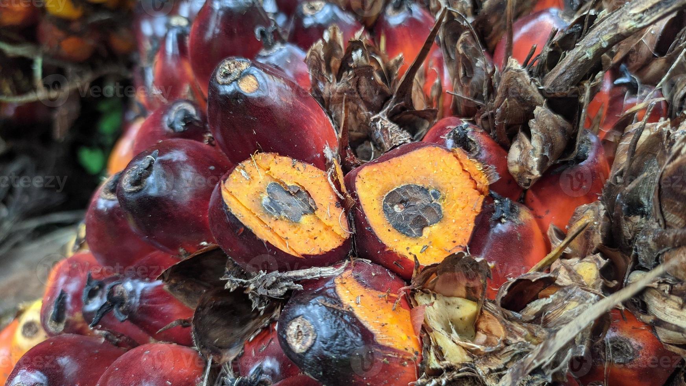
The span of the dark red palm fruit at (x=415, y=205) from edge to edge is 3 cm.
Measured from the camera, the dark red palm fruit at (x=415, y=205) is 13 cm away.
